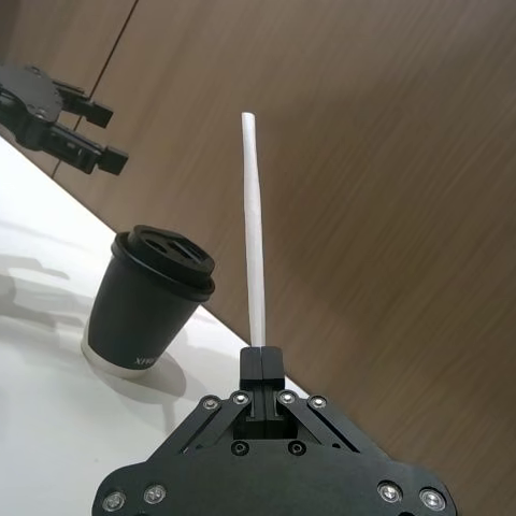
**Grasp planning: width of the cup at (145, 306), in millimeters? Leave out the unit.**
73

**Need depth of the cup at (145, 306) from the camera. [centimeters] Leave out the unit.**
30.5

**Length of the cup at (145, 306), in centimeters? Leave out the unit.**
12.1

